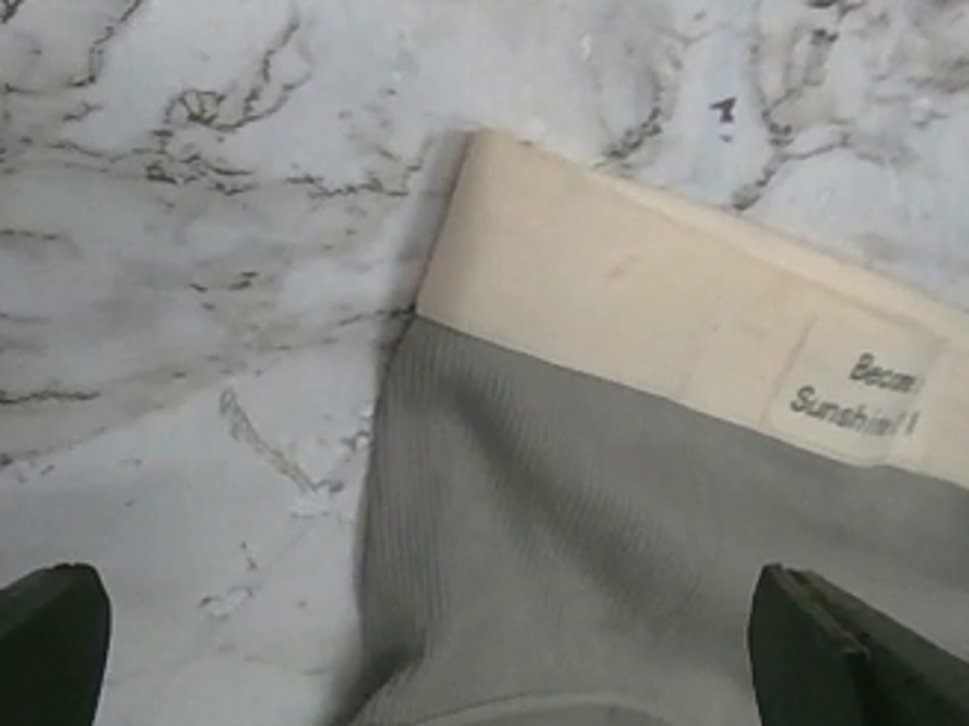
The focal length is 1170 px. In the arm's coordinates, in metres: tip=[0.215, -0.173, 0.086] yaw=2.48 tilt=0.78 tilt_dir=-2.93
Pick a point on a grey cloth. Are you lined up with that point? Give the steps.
Grey cloth: pixel (570, 531)
Where the gripper would land, going straight down: (225, 455)
Gap right in the picture ≈ 0.070 m
Gap up in the picture ≈ -0.027 m
Picture right, in the arm's axes = (cos(yaw), sin(yaw)) = (cos(2.48), sin(2.48)) = (-0.789, 0.614)
Picture up, in the arm's axes = (-sin(yaw), cos(yaw)) = (-0.614, -0.789)
Move = gap right * picture right + gap up * picture up = 0.070 * (-0.789, 0.614) + (-0.027) * (-0.614, -0.789) = (-0.039, 0.064) m
Goal = tip + move = (0.215, -0.173) + (-0.039, 0.064) = (0.176, -0.109) m
Length of the move = sqrt((-0.039)^2 + 0.064^2) = 0.075 m
Lined up (within 0.02 m)? 0.075 >= 0.02, so no
